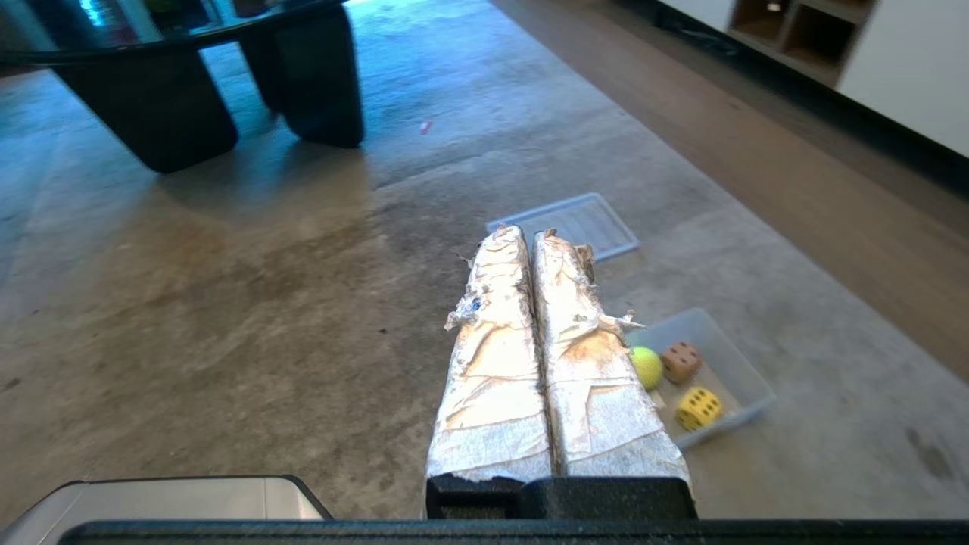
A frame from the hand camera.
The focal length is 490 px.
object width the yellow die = 6.5 cm.
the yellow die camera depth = 70.5 cm.
